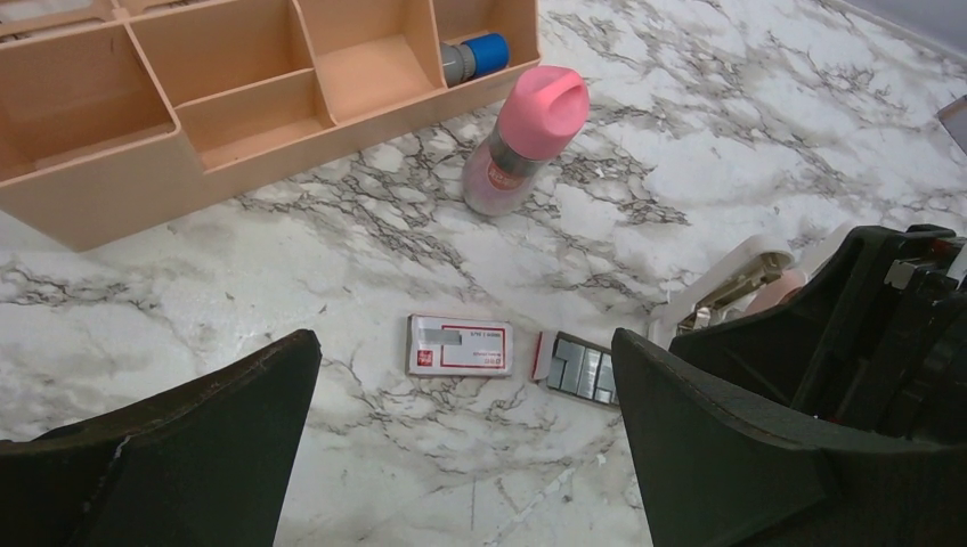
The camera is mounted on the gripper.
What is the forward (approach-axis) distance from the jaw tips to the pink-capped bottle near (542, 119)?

Roughly 5.4 in

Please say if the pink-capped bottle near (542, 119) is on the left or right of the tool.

Right

